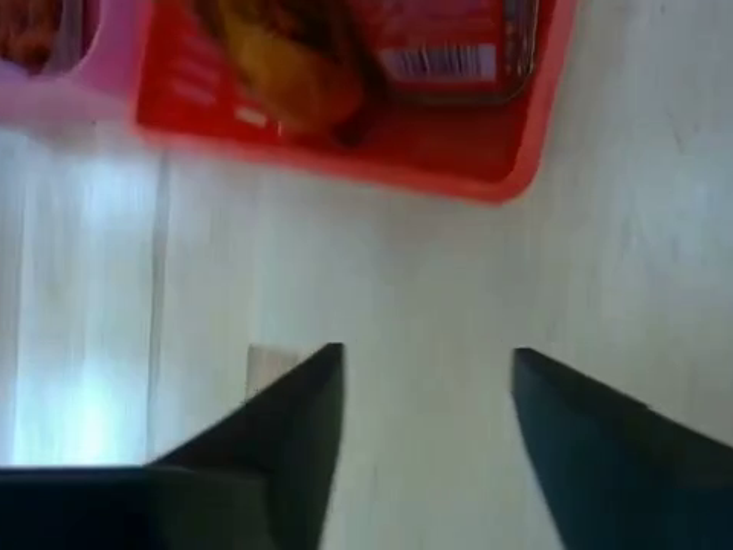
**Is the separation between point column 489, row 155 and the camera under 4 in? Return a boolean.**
false

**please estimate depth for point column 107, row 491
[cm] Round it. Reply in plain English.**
The distance between the lens and point column 107, row 491 is 4 cm.

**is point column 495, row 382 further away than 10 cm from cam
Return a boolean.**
true

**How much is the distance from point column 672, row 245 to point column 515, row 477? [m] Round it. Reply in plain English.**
Point column 515, row 477 lies at a distance from point column 672, row 245 of about 0.09 m.

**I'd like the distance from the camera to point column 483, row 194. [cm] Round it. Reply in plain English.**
The range from the camera to point column 483, row 194 is 12 cm.

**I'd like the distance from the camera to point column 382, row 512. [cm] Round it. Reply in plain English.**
From where the picture was taken, point column 382, row 512 is about 18 cm away.

